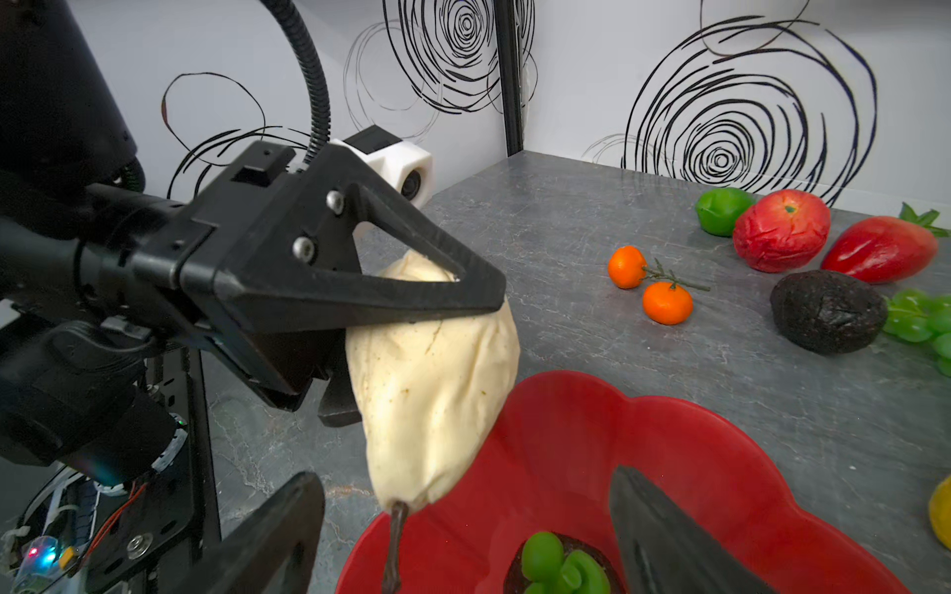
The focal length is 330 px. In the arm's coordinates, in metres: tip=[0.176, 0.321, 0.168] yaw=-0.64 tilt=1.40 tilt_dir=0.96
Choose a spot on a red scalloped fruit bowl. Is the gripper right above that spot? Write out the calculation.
Red scalloped fruit bowl: at (572, 429)
Going straight down, the gripper lands at: (464, 494)
Gap right in the picture ~ 0.057 m
Gap up in the picture ~ 0.091 m
Picture right, in the arm's axes = (cos(yaw), sin(yaw)) = (cos(-0.64), sin(-0.64)) = (0.802, -0.597)
Picture up, in the arm's axes = (-sin(yaw), cos(yaw)) = (0.597, 0.802)
Move = gap right * picture right + gap up * picture up = 0.057 * (0.802, -0.597) + 0.091 * (0.597, 0.802) = (0.100, 0.039) m
Goal = tip + move = (0.176, 0.321) + (0.100, 0.039) = (0.276, 0.360) m
Length of the move = sqrt(0.100**2 + 0.039**2) = 0.107 m
Lined up (within 0.02 m)? 0.107 >= 0.02, so no
